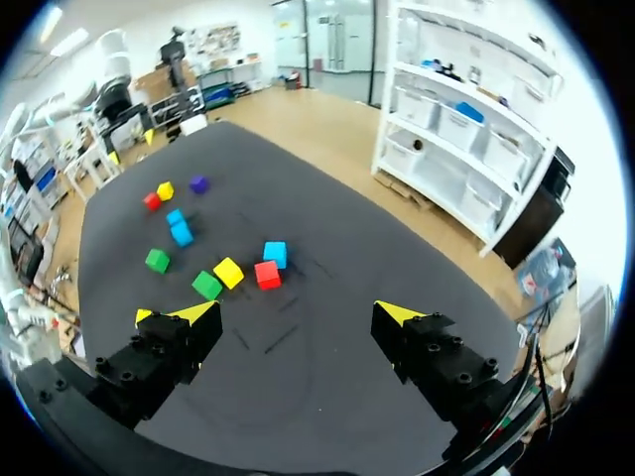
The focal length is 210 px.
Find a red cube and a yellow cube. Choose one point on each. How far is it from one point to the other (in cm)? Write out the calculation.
Red cube: at (268, 277), depth ≈ 28.1 cm
Yellow cube: at (228, 272), depth ≈ 28.5 cm
Gap in the image plane ≈ 6.0 cm
Depth gap = 28.5 - 28.1 = 0.4 cm
Straight-line distance = √(gap in the image plane² + depth gap²) = √(6.0² + 0.4²) = 6.0 cm
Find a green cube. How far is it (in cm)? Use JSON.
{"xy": [205, 283], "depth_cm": 27.2}
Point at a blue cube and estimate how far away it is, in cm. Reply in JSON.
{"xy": [274, 248], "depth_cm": 30.9}
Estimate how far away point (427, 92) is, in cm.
97.2
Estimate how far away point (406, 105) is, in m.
1.084
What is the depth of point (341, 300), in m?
0.284
